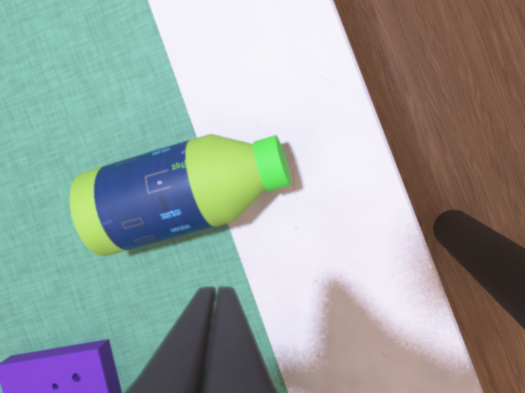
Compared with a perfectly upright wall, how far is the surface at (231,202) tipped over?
44 degrees.
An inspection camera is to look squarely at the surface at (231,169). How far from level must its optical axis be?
59 degrees.
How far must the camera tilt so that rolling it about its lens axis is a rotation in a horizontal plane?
11 degrees.
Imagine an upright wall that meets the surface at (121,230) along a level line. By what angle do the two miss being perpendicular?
28 degrees.
